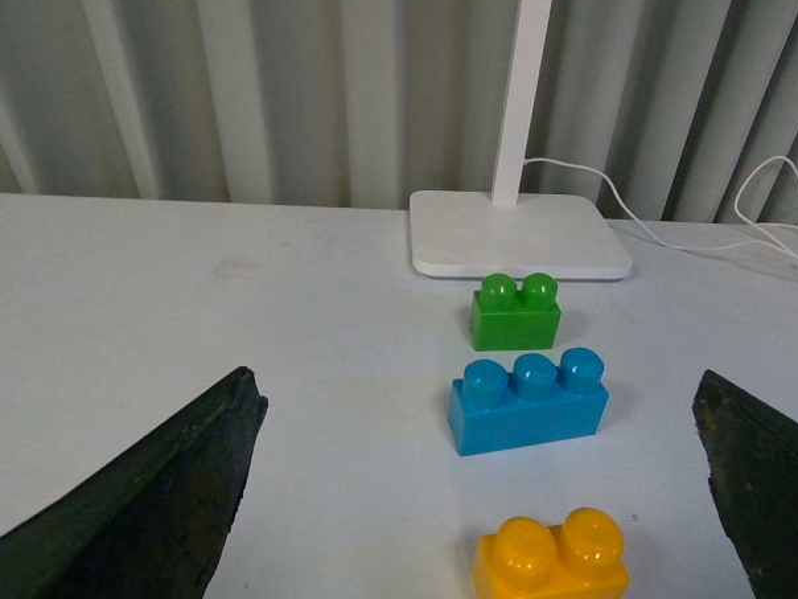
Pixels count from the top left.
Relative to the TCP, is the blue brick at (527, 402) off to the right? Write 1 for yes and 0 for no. 1
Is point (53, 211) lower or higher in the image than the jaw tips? higher
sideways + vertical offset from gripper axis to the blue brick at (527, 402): right: 5.3 cm; down: 15.0 cm
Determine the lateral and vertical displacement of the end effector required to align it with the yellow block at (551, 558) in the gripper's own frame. right: 4.4 cm; down: 14.0 cm
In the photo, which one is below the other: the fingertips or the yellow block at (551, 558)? the yellow block at (551, 558)
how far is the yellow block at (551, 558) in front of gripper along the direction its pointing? 5.4 cm
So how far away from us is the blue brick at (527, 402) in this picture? 31.6 cm
